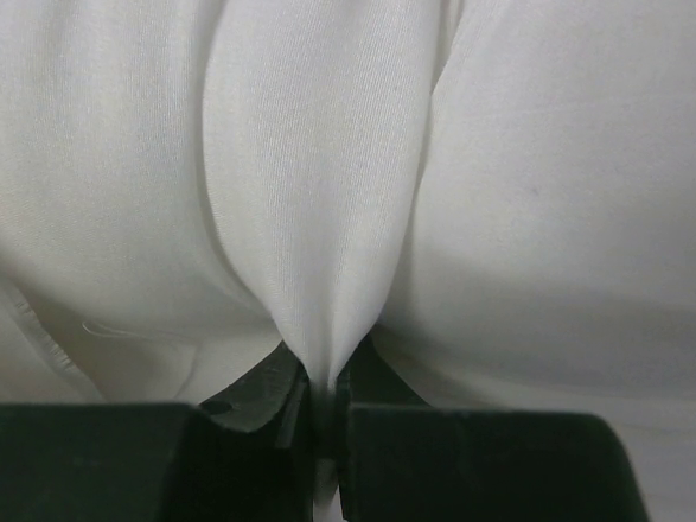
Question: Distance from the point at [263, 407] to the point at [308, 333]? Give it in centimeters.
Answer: 3.2

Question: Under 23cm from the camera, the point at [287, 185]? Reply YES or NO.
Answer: YES

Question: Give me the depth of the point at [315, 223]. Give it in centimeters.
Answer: 10.1

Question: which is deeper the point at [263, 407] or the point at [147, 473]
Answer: point at [263, 407]

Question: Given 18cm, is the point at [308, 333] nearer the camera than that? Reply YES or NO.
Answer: YES

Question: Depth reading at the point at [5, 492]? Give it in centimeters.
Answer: 3.0

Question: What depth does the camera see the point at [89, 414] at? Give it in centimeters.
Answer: 3.3

